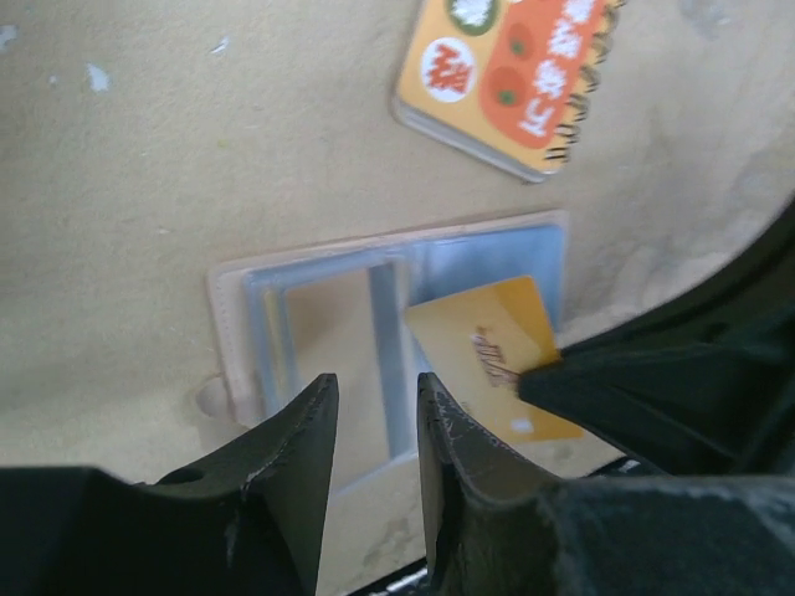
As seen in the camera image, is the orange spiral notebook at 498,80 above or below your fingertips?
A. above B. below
A. above

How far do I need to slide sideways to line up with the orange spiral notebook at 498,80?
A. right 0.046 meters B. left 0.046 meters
A. right 0.046 meters

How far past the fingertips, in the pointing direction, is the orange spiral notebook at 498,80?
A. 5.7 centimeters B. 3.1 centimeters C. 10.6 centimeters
C. 10.6 centimeters

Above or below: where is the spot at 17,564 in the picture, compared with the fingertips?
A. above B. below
B. below

